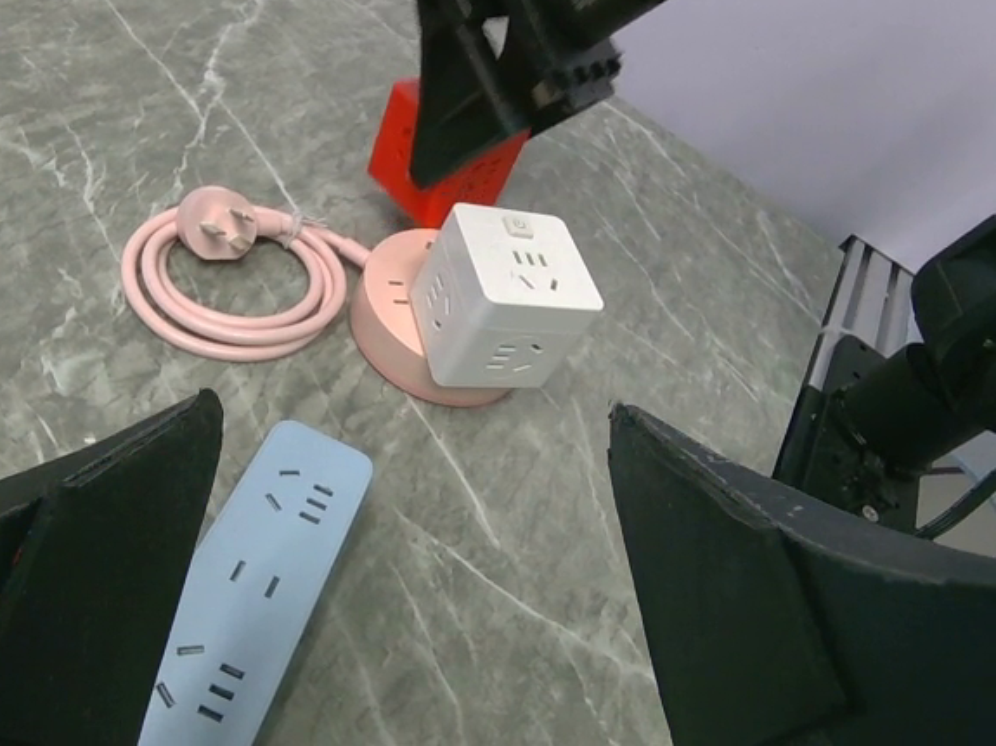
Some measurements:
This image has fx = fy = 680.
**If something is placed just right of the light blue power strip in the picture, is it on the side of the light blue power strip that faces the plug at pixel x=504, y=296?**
Yes

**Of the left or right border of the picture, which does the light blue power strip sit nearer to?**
Left

